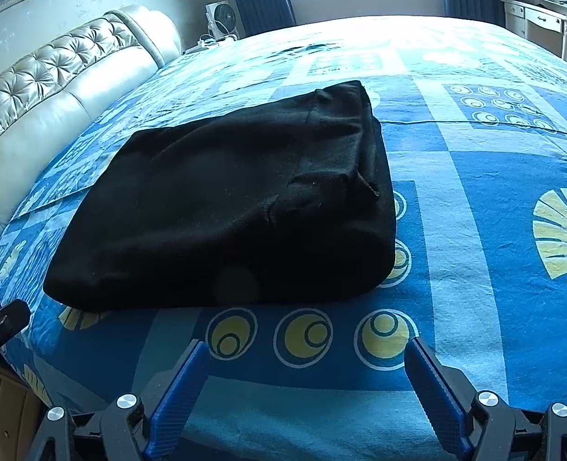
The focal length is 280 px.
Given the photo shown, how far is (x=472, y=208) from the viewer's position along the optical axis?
0.18m

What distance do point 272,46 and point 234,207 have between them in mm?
907

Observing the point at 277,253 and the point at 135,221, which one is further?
the point at 135,221

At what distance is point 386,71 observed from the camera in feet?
1.35

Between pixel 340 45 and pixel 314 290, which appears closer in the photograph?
pixel 314 290

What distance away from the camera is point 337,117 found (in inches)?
8.12

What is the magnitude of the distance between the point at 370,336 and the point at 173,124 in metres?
0.51

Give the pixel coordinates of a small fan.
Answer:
(219, 15)

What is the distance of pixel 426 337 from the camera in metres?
0.13

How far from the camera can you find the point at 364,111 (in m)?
0.20

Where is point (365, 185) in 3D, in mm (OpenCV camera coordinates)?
(44, -25, 148)

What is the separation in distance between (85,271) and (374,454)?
0.24 metres

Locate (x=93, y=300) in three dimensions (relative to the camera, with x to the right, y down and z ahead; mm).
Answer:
(-158, 51, 190)

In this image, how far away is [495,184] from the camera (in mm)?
187

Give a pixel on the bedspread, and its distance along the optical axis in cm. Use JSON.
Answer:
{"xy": [511, 188], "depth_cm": 18.0}

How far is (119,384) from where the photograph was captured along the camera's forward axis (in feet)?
0.53

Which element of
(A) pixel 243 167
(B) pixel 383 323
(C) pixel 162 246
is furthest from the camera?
(A) pixel 243 167

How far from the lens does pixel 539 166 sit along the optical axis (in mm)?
183

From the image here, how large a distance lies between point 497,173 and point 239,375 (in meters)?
0.26
